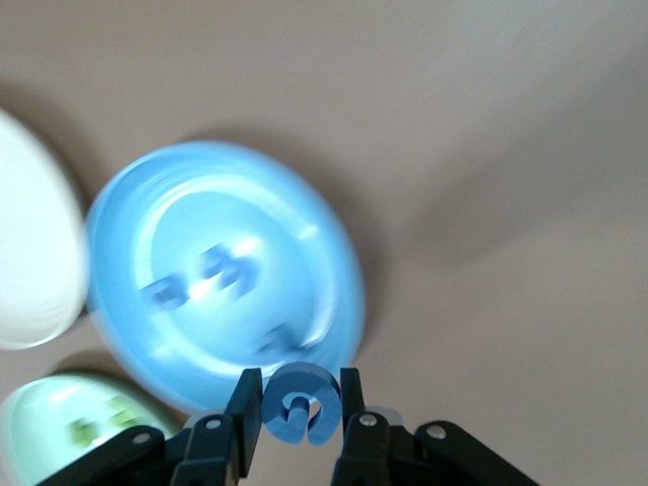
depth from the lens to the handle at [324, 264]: Can't see any handle
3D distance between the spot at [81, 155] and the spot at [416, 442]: 28 centimetres
